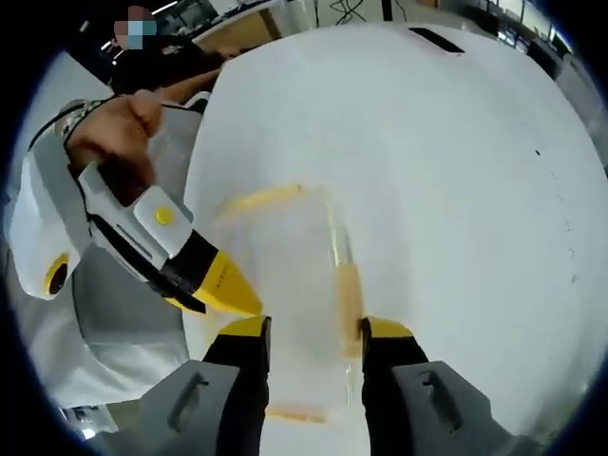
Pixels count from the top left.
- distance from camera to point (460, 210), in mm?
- 169 mm.
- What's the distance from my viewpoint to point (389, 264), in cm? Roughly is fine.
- 18 cm.
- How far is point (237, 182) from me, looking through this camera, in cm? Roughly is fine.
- 25 cm.
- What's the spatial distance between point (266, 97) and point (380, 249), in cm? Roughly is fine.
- 30 cm.
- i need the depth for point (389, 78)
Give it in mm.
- 230 mm.
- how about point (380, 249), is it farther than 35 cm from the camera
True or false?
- False.
